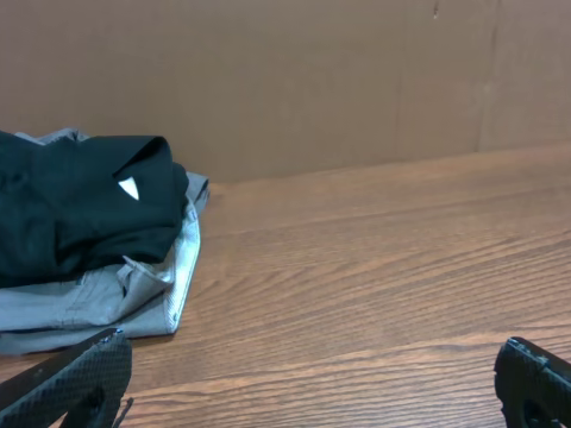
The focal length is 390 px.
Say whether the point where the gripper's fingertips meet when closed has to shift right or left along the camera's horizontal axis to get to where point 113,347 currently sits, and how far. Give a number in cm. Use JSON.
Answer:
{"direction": "left", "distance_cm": 4.6}

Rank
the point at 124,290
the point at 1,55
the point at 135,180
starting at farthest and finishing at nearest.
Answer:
the point at 1,55 → the point at 135,180 → the point at 124,290

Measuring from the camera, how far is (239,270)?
41.5cm

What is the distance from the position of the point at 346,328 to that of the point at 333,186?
281mm

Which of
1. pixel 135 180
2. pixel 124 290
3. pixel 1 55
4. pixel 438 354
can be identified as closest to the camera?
pixel 438 354

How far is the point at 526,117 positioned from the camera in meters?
0.608

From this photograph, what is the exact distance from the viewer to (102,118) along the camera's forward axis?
0.558m

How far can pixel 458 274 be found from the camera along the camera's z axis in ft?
1.211

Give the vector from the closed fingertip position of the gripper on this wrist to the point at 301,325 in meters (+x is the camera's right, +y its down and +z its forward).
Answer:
(0.008, 0.063, 0.242)

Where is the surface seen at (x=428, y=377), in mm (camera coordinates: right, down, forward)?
(105, 120, 274)

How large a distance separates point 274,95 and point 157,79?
15.9 centimetres

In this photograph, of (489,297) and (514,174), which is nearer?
(489,297)

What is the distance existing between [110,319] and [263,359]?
0.130m

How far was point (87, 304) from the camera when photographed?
0.331 meters

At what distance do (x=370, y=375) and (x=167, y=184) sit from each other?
0.915ft

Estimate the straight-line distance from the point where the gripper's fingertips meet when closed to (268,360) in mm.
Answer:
229

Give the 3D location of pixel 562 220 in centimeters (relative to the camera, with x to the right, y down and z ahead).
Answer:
(32.5, 0.8, 42.6)

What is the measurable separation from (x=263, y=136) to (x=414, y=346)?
38.8cm

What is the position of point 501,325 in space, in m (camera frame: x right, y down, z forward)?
(0.180, 0.093, 0.307)

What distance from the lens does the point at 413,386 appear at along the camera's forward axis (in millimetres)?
269

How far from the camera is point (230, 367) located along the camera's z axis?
1.003 ft

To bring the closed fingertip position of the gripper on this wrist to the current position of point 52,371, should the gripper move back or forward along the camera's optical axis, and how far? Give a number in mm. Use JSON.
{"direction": "back", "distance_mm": 22}

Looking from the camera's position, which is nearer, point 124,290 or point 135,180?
point 124,290

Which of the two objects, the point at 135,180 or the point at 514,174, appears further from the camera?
the point at 514,174

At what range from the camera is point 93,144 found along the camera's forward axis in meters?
0.439

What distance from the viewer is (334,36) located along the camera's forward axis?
526 millimetres

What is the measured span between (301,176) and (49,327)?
389mm
